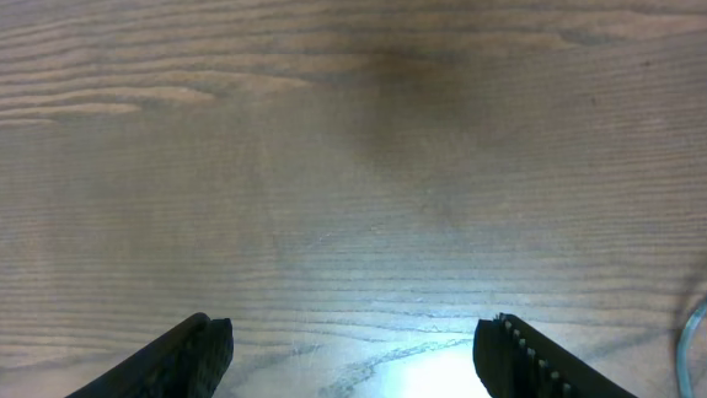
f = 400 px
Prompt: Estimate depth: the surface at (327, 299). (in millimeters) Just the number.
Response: 277

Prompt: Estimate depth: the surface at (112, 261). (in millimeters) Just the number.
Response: 304

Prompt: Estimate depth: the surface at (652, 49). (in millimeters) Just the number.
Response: 247

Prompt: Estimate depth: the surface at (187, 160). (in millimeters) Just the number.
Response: 296

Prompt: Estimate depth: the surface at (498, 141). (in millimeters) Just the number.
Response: 261

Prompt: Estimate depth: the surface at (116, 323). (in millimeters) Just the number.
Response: 303

